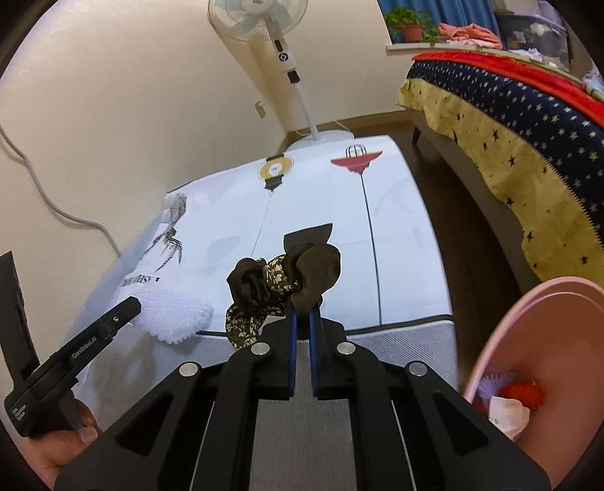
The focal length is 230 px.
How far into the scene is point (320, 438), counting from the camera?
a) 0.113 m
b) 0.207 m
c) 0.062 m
a
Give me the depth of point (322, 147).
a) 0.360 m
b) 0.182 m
a
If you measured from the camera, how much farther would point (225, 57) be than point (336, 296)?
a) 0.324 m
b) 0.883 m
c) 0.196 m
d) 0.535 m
d
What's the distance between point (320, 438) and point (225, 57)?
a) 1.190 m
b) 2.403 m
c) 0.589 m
a
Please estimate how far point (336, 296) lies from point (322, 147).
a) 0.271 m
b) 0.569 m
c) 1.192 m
a
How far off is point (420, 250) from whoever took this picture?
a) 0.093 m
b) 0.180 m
b
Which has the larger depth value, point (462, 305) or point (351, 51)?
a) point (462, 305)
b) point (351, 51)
b
